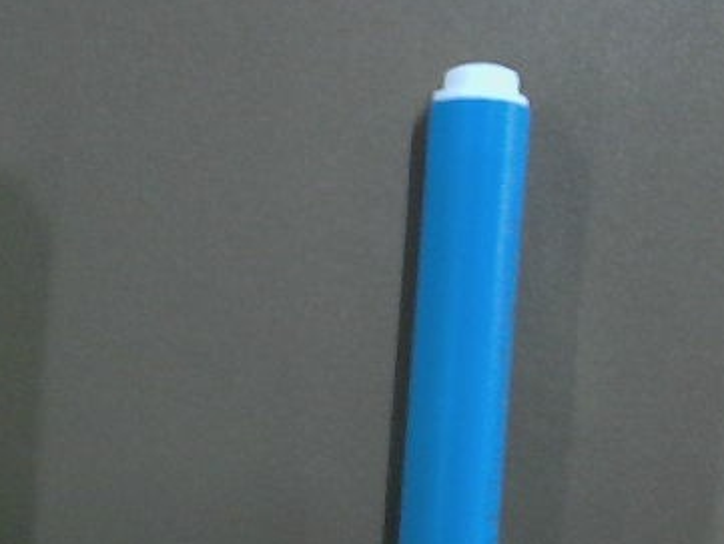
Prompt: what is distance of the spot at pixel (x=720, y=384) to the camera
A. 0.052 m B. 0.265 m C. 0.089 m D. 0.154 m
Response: D

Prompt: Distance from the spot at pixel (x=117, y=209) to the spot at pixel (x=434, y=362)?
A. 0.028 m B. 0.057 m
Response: B

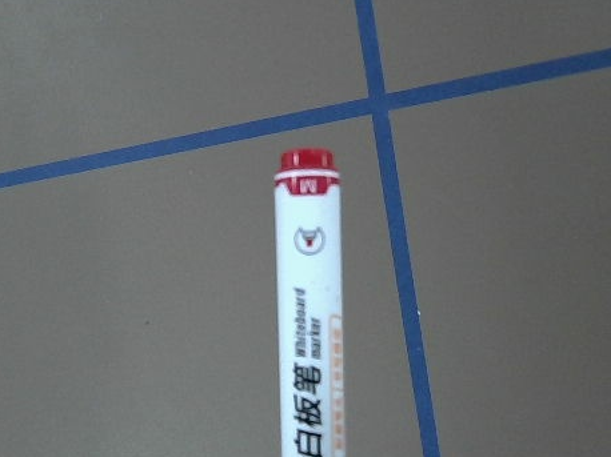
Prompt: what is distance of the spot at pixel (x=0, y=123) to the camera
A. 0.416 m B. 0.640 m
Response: A

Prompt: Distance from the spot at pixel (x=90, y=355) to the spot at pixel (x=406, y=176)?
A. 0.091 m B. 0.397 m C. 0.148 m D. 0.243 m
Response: D

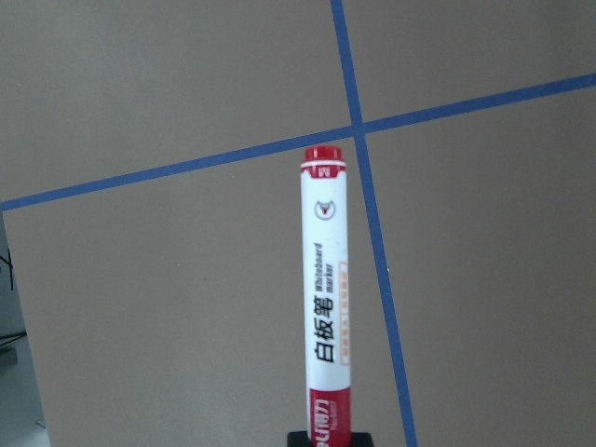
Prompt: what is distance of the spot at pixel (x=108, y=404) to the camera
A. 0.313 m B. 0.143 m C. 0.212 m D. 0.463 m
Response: D

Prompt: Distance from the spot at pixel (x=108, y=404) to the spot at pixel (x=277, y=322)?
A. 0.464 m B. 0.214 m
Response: B

